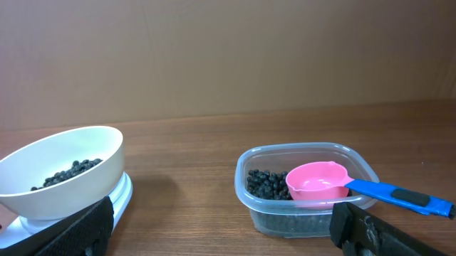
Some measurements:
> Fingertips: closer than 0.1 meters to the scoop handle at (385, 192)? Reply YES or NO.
NO
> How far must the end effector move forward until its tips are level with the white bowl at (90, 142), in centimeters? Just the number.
27.5
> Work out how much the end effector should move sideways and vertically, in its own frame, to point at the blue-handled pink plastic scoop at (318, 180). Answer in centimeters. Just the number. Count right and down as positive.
[11.8, 11.3]
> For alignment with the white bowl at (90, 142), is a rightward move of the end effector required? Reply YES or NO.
NO
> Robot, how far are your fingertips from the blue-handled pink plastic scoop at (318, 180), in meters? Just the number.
0.234
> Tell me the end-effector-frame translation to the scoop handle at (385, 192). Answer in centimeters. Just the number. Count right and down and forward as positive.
[14.7, 7.1, 9.6]
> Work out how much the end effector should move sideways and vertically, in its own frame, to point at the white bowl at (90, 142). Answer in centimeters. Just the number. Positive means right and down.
[-23.4, 11.6]
